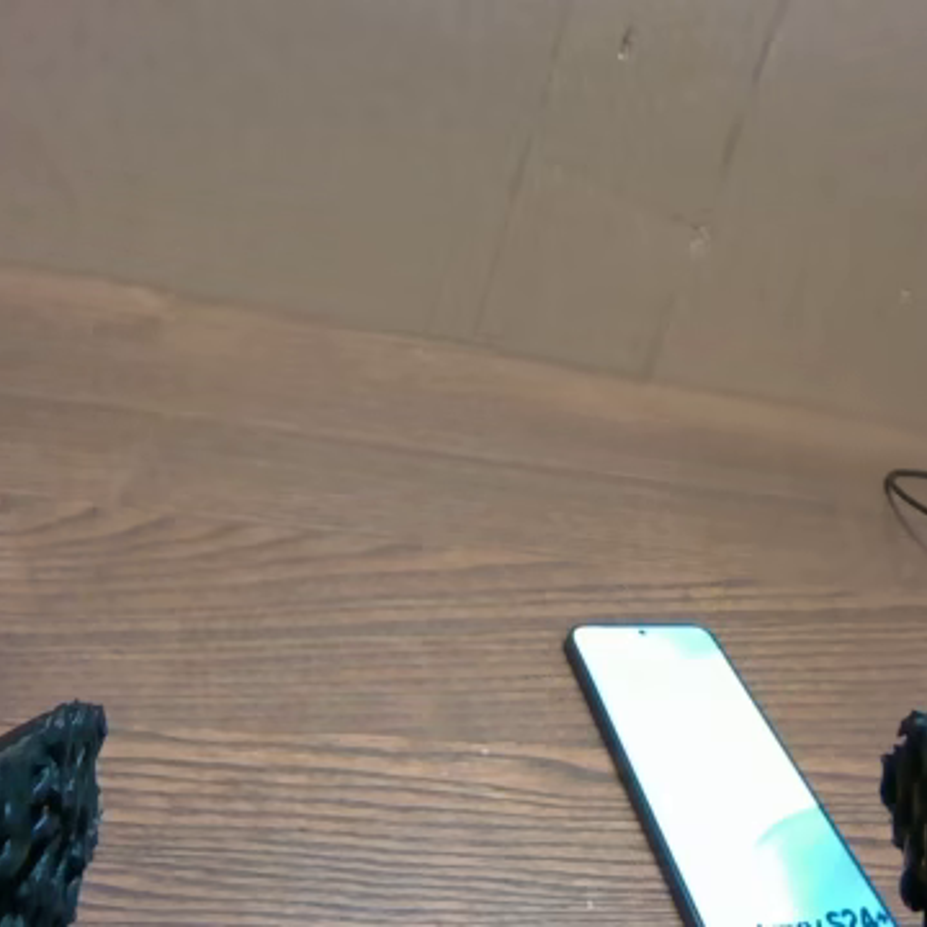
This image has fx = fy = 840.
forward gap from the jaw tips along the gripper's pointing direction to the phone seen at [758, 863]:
5.0 inches
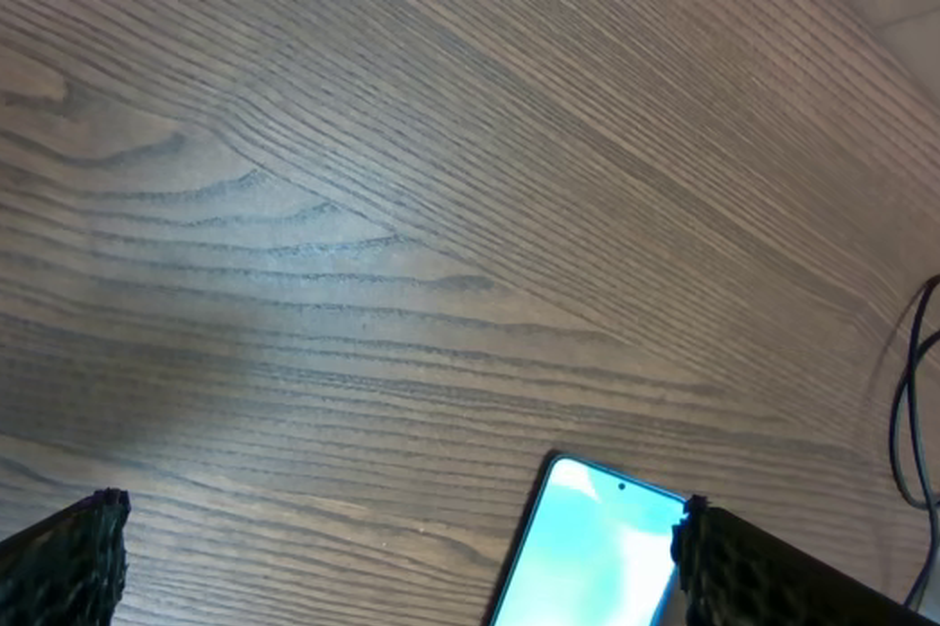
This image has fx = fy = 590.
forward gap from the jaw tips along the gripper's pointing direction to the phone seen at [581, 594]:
6.0 inches
